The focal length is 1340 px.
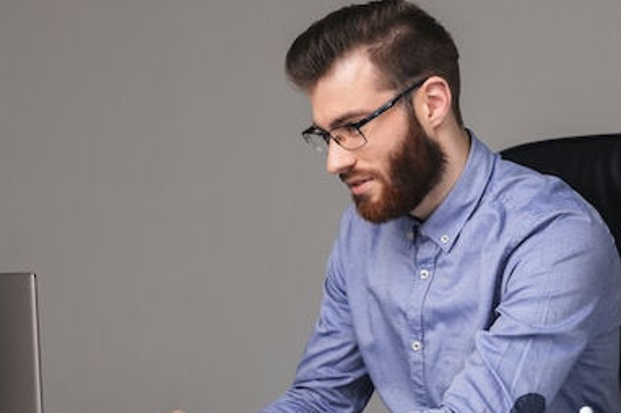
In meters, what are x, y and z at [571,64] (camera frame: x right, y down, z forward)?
(0.67, -0.37, 3.45)

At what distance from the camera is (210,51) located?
12.5 feet

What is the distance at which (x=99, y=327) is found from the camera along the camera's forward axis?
12.7 feet

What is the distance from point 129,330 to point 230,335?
310 mm

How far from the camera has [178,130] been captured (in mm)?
3821

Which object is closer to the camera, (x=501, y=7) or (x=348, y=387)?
(x=348, y=387)

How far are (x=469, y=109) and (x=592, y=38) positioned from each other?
14.4 inches

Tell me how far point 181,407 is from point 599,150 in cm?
185

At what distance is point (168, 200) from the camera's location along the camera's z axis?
3821mm

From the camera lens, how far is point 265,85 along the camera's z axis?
374cm

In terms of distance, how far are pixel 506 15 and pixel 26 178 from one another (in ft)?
4.85

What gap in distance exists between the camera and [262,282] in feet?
12.2

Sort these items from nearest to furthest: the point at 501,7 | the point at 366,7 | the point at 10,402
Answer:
the point at 10,402
the point at 366,7
the point at 501,7

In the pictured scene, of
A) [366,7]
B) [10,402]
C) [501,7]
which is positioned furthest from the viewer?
[501,7]

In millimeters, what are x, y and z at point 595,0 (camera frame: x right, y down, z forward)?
(729, -526, 3431)

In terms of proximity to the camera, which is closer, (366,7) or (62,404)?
(366,7)

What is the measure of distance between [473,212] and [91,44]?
2108 mm

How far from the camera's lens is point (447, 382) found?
2092 mm

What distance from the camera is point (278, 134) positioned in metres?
3.72

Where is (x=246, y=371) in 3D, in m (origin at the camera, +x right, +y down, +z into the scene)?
(-0.18, 0.46, 3.72)

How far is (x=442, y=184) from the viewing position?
2.12m

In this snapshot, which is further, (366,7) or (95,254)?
(95,254)

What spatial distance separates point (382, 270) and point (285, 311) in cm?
155
